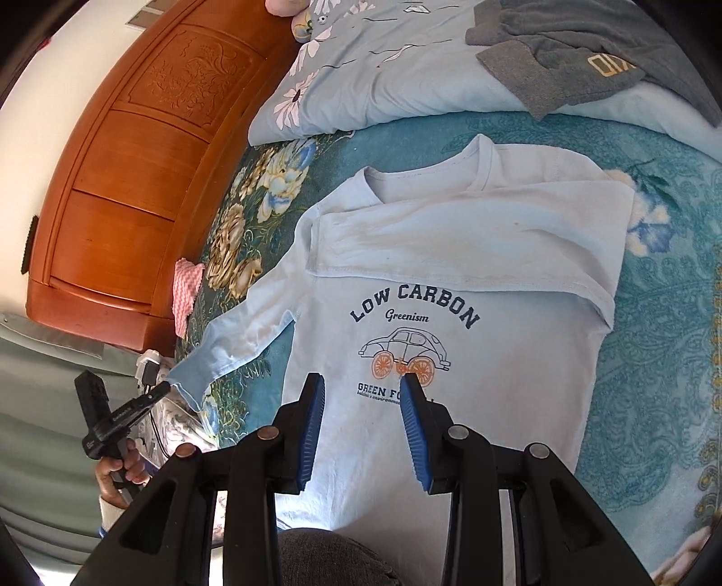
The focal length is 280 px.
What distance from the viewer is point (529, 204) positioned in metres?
0.185

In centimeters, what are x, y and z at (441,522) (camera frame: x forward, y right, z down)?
(18.3, 7.1, 18.6)

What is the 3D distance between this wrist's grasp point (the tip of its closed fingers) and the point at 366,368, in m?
0.146

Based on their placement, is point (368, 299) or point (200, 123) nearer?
point (368, 299)

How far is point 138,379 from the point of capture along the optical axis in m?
0.638

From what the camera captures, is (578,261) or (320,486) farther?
(320,486)

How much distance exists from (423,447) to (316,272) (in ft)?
0.948

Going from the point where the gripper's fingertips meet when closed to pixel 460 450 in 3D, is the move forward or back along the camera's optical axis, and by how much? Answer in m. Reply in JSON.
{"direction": "back", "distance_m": 0.060}

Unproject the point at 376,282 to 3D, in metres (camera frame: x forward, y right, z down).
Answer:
(0.288, 0.017, -0.028)

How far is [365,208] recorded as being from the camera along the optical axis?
1.025ft

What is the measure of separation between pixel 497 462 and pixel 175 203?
0.891 metres

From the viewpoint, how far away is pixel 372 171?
321mm

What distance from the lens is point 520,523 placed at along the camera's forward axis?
0.164ft

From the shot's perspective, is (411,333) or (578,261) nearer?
(578,261)

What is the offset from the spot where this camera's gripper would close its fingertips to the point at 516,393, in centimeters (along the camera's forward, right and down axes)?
(4.8, 11.6, 2.6)

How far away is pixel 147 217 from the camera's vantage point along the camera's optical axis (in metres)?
0.587

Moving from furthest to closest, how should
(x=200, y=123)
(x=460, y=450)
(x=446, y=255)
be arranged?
1. (x=200, y=123)
2. (x=446, y=255)
3. (x=460, y=450)

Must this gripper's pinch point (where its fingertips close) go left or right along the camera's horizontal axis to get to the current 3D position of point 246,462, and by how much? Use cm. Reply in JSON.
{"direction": "left", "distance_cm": 3.3}

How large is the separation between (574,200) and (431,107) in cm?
19.9

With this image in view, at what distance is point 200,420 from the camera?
0.533 m

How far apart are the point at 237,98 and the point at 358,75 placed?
0.600 m

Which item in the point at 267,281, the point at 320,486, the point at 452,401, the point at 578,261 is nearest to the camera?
the point at 578,261

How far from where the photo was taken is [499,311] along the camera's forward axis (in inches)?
7.89

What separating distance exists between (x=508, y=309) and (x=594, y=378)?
9.0 cm

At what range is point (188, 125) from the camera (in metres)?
0.564

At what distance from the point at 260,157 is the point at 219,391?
565 mm

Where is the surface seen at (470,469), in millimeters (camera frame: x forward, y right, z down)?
(60, 29, 42)
